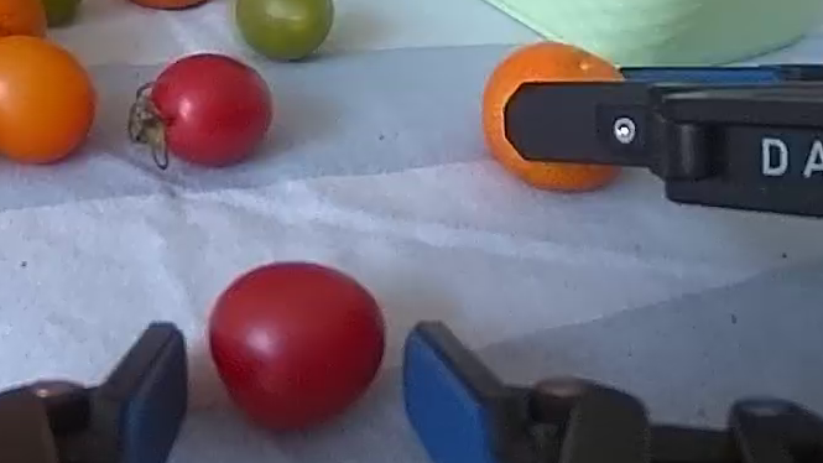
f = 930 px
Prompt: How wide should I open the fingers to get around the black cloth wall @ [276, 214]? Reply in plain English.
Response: I don't see a black cloth wall.

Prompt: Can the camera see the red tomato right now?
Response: yes

